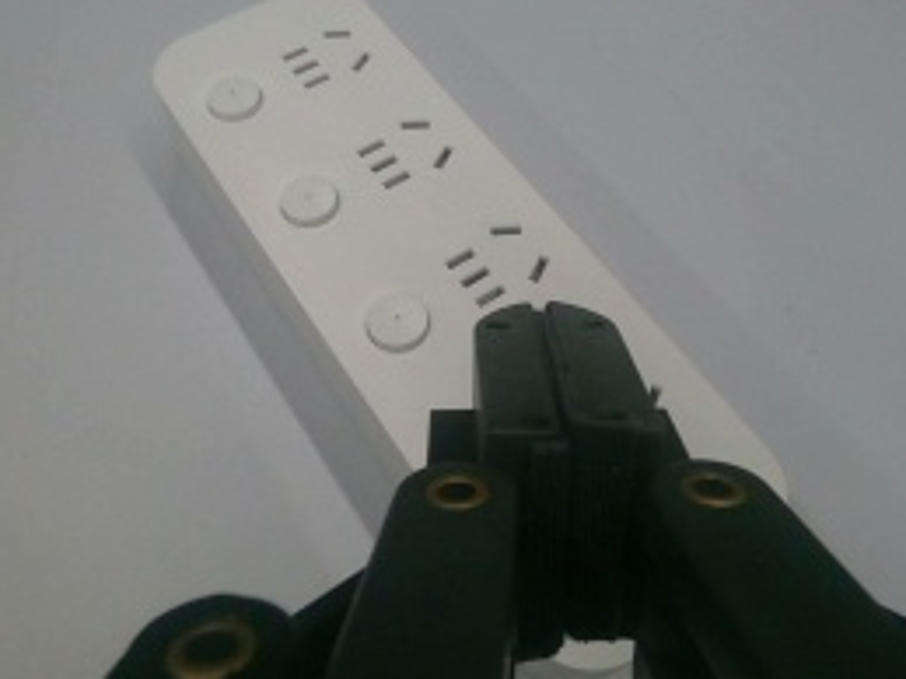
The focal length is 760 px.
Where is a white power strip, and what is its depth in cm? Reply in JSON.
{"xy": [400, 229], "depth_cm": 19.2}
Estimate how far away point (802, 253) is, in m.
0.229
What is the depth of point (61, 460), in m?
0.193
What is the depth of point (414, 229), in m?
0.192
